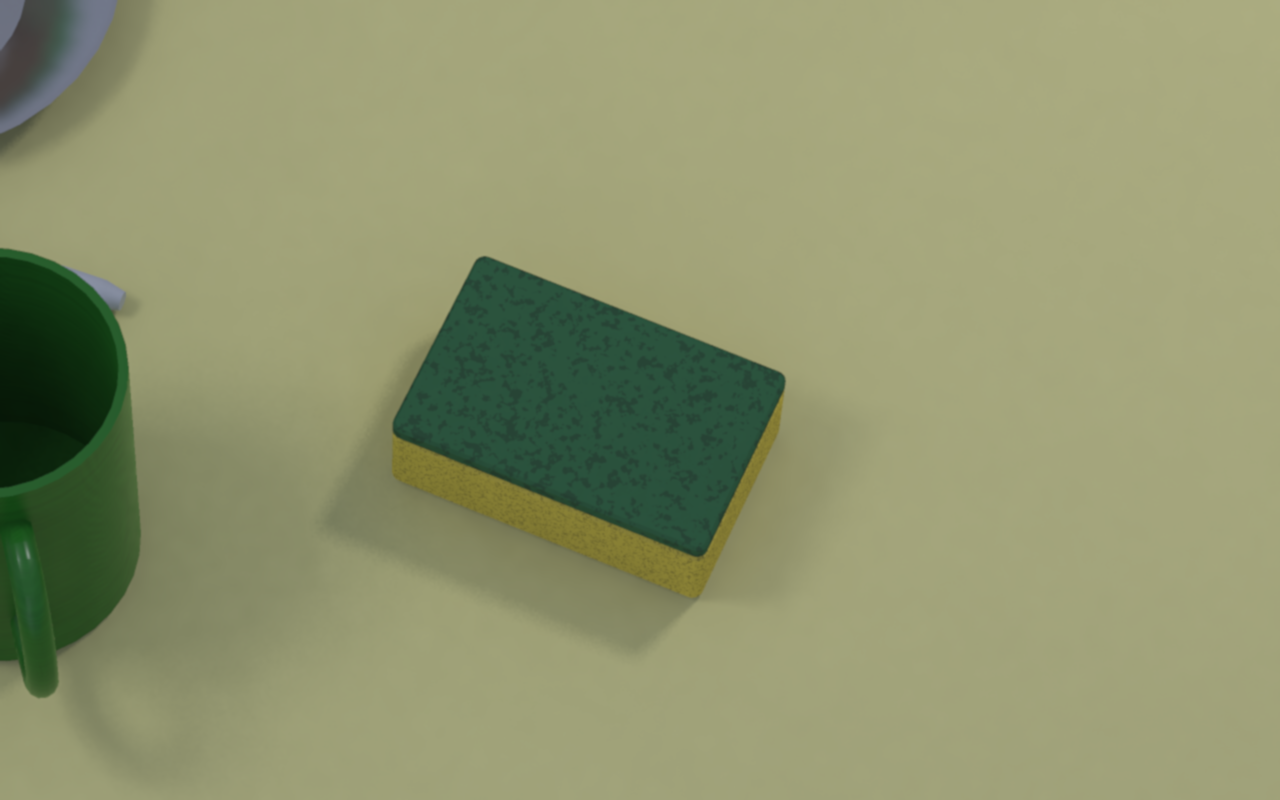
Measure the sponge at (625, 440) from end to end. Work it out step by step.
Physical size: about 11.0 cm
Endpoints: (424, 359), (750, 490)
Size in pixels = sqrt((750 - 424)^2 + (490 - 359)^2) = 351 px
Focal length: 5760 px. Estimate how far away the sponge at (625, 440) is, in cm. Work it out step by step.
Distance from the camera = focal length * physical size / size in pixels = 5760 * 11.0 / 351 = 180.5 cm
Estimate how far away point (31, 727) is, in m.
1.77
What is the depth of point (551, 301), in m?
1.81
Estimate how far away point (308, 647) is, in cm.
179.0
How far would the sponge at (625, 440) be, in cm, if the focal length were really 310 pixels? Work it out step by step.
Distance from the camera = focal length * physical size / size in pixels = 310 * 11.0 / 351 = 9.7 cm
